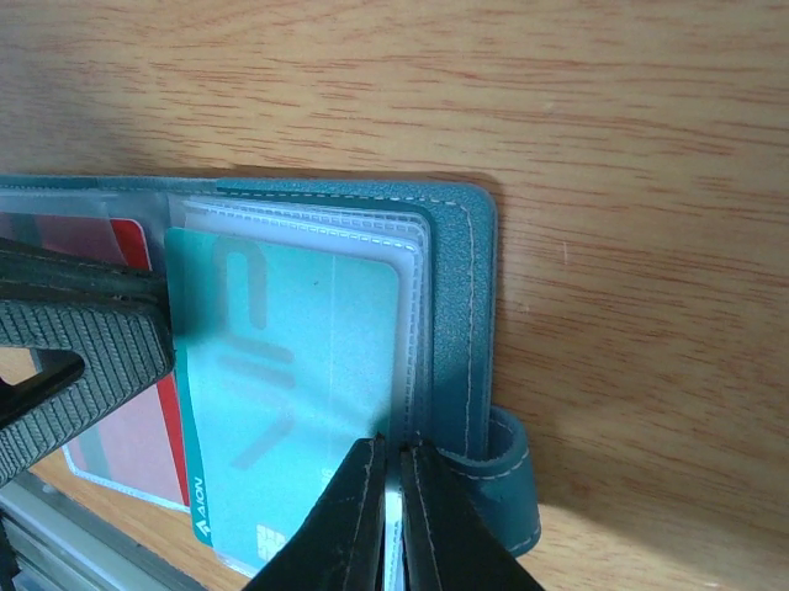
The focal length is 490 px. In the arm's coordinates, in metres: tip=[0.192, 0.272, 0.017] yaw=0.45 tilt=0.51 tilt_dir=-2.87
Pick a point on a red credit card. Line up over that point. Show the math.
Red credit card: at (130, 240)
Going straight down, the gripper lands at: (394, 463)
Offset right in the image ~ -0.070 m
Offset up in the image ~ 0.037 m
Image right, in the arm's axes = (cos(yaw), sin(yaw)) = (cos(0.45), sin(0.45)) = (0.900, 0.435)
Image up, in the arm's axes = (-sin(yaw), cos(yaw)) = (-0.435, 0.900)
Move = offset right * image right + offset up * image up = -0.070 * (0.900, 0.435) + 0.037 * (-0.435, 0.900) = (-0.079, 0.003) m
Target = tip + move = (0.192, 0.272) + (-0.079, 0.003) = (0.113, 0.275) m
Length of the move = sqrt((-0.079)**2 + 0.003**2) = 0.079 m
Lined up already (within 0.02 m)? 0.079 >= 0.02, so no
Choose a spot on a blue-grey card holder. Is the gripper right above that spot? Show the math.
Blue-grey card holder: at (461, 308)
Going straight down, the gripper lands at: (394, 463)
Offset right in the image ~ 0.011 m
Offset up in the image ~ 0.034 m
Image right, in the arm's axes = (cos(yaw), sin(yaw)) = (cos(0.45), sin(0.45)) = (0.900, 0.435)
Image up, in the arm's axes = (-sin(yaw), cos(yaw)) = (-0.435, 0.900)
Move = offset right * image right + offset up * image up = 0.011 * (0.900, 0.435) + 0.034 * (-0.435, 0.900) = (-0.005, 0.035) m
Target = tip + move = (0.192, 0.272) + (-0.005, 0.035) = (0.187, 0.307) m
Length of the move = sqrt((-0.005)**2 + 0.035**2) = 0.035 m
Lined up (within 0.02 m)? 0.035 >= 0.02, so no
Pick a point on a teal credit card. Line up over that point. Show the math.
Teal credit card: at (296, 369)
Going straight down, the gripper lands at: (394, 463)
Offset right in the image ~ -0.021 m
Offset up in the image ~ 0.017 m
Image right, in the arm's axes = (cos(yaw), sin(yaw)) = (cos(0.45), sin(0.45)) = (0.900, 0.435)
Image up, in the arm's axes = (-sin(yaw), cos(yaw)) = (-0.435, 0.900)
Move = offset right * image right + offset up * image up = -0.021 * (0.900, 0.435) + 0.017 * (-0.435, 0.900) = (-0.026, 0.006) m
Target = tip + move = (0.192, 0.272) + (-0.026, 0.006) = (0.166, 0.278) m
Length of the move = sqrt((-0.026)**2 + 0.006**2) = 0.027 m
Lined up already (within 0.02 m)? 0.027 >= 0.02, so no
